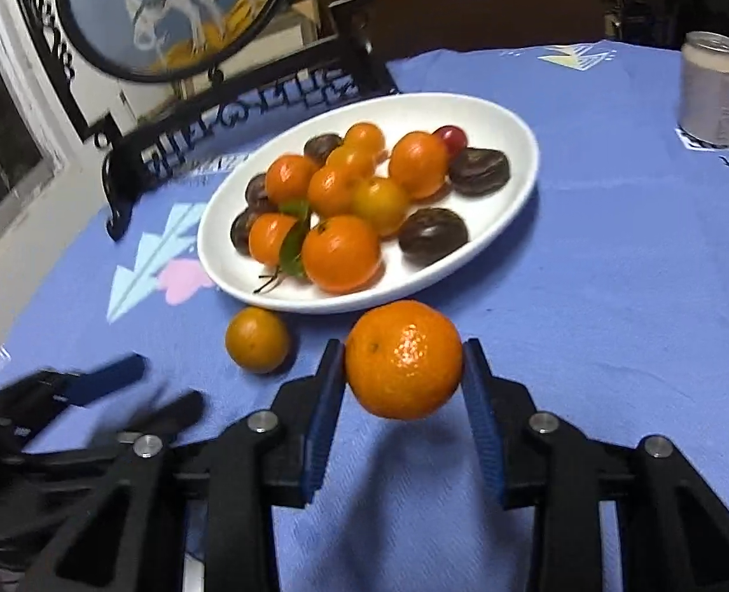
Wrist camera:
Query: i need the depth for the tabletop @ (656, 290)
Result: 16.8 cm
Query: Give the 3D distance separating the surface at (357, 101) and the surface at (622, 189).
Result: 33.0 cm
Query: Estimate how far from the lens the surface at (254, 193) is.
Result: 30.5 cm
